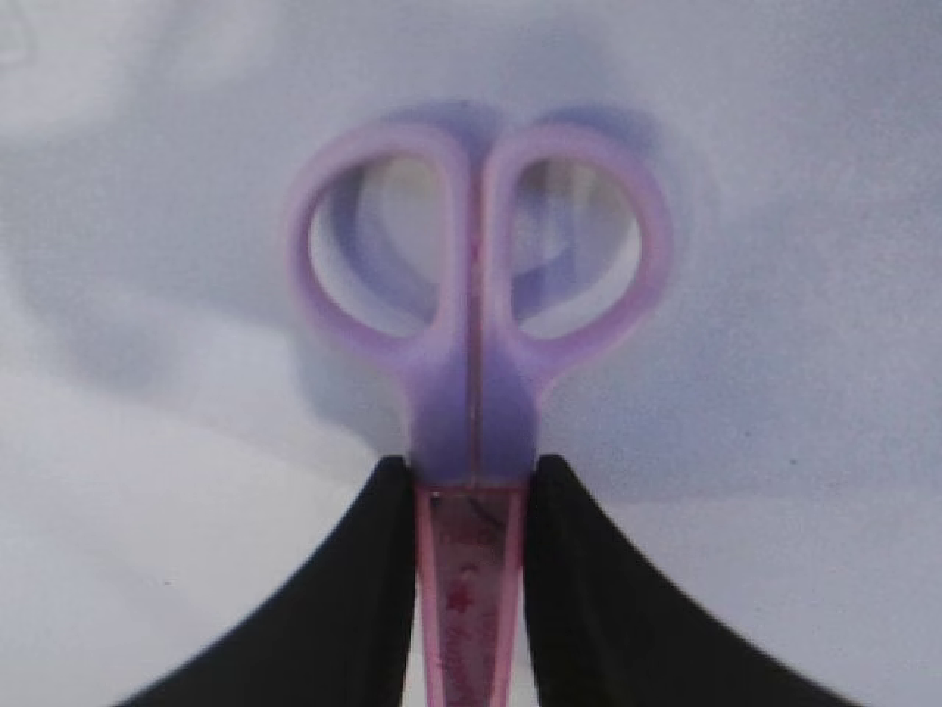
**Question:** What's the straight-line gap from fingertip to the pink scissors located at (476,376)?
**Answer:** approx. 2.0 centimeters

